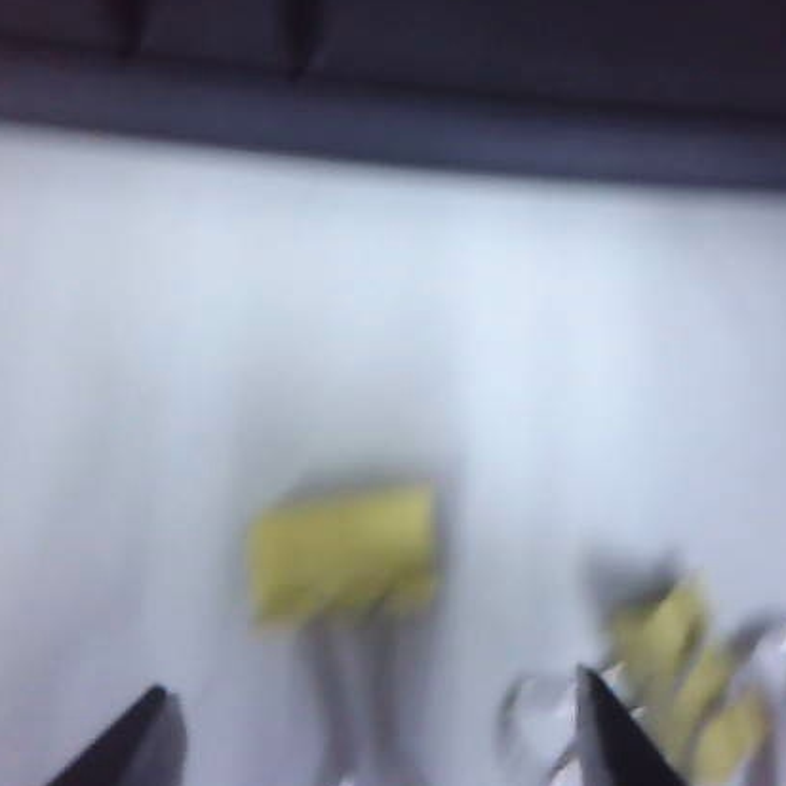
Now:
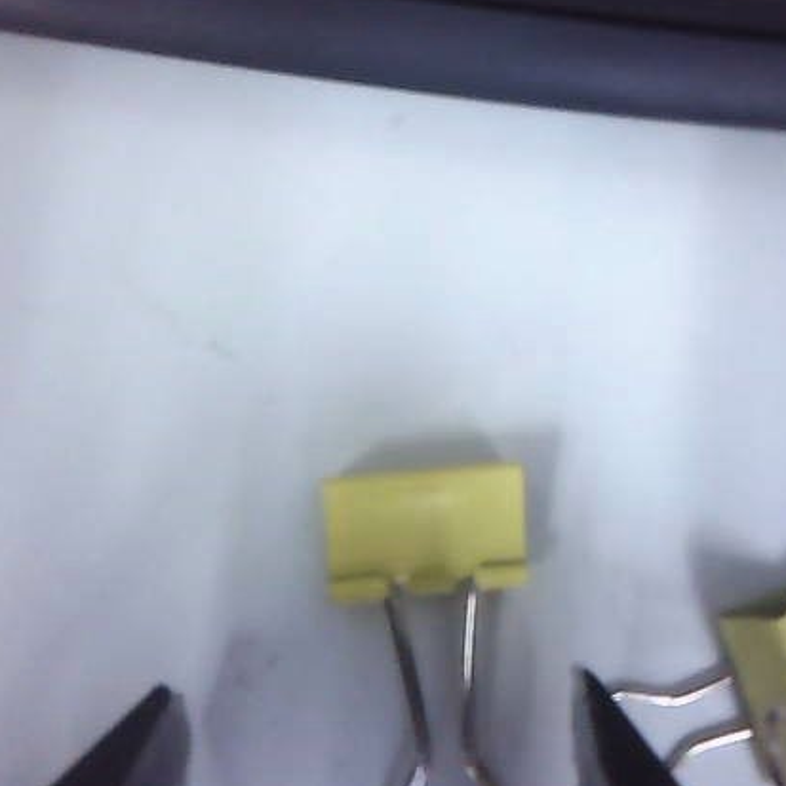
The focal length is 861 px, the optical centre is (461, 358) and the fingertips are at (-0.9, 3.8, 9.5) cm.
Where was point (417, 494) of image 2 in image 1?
[342, 515]
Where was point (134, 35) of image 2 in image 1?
[81, 119]
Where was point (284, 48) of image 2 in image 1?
[213, 127]
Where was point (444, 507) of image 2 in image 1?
[366, 525]
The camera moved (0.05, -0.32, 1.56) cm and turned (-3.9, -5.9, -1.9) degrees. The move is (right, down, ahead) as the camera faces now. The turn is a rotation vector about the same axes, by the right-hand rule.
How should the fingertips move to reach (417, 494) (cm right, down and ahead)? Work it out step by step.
Match in image 1: (342, 515)
Lens distortion: small
Without the rotation = (342, 515) rotated by (3.9, 5.9, 1.9) degrees = (428, 451)
Parallax in y = 451 − 494 = -43 px
Pixels from centre = 451 − 358 = 93 px
Depth = (focal length × move down − pixels from centre × move ahead) / parallax = (861 × (-0.32) − 93 × 1.56) / (-43) = (-275.52 − 145.08) / (-43) = -420.6 / (-43) = 9.8 cm
Right of the camera = (x − centre x) × depth / focal length = (417 − 461) × 9.8 / 861 = -0.5 cm
Down from the camera = (y − centre y) × depth / focal length = (494 − 358) × 9.8 / 861 = 1.5 cm
From the fingertips = (right, down, depth) − fingertips = (-0.5, 1.5, 9.8) − (-0.9, 3.8, 9.5) = (0.4, -2.3, 0.3) cm
Between the fingers? no
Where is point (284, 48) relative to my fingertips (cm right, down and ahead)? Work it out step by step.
Match in image 1: (213, 127)
Lens distortion: small
Without the rotation = (213, 127) rotated by (3.9, 5.9, 1.9) degrees = (311, 62)
Parallax in x = 311 − 284 = 27 px
Pixels from centre = 311 − 461 = -150 px
Depth = (focal length × move right − pixels from centre × move ahead) / parallax = (861 × 0.05 − (-150) × 1.56) / 27 = (43.05 − (-234)) / 27 = 277.05 / 27 = 10.3 cm
Right of the camera = (x − centre x) × depth / focal length = (284 − 461) × 10.3 / 861 = -2.1 cm
Down from the camera = (y − centre y) × depth / focal length = (48 − 358) × 10.3 / 861 = -3.7 cm
From the fingertips = (right, down, depth) − fingertips = (-2.1, -3.7, 10.3) − (-0.9, 3.8, 9.5) = (-1.2, -7.5, 0.8) cm
Between the fingers? no
